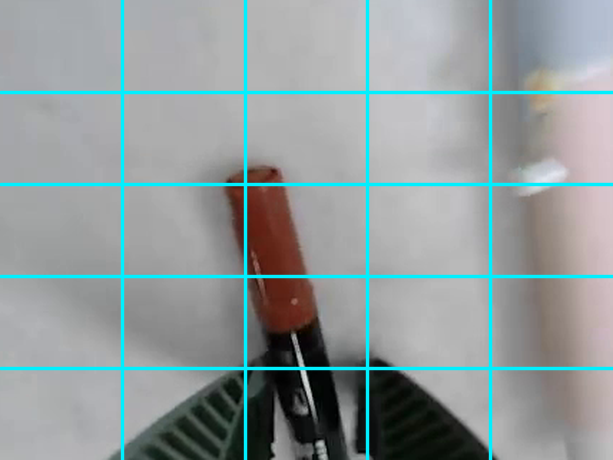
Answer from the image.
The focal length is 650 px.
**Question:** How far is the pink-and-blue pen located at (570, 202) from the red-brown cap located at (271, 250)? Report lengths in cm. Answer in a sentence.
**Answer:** The pink-and-blue pen located at (570, 202) and the red-brown cap located at (271, 250) sit about 5.5 cm from each other.

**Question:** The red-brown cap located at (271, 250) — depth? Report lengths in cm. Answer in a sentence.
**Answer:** The scene depth at the red-brown cap located at (271, 250) is 11.9 cm.

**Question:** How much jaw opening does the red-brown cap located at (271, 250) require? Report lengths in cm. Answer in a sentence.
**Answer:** The physical width of the red-brown cap located at (271, 250) comes out to 1.1 cm.

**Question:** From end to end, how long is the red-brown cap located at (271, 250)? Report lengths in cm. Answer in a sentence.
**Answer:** Measured along its longest side, the red-brown cap located at (271, 250) is about 3.3 cm.

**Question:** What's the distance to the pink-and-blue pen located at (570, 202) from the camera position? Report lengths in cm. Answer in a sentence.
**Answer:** The pink-and-blue pen located at (570, 202) has a depth from the camera of 11.7 cm.

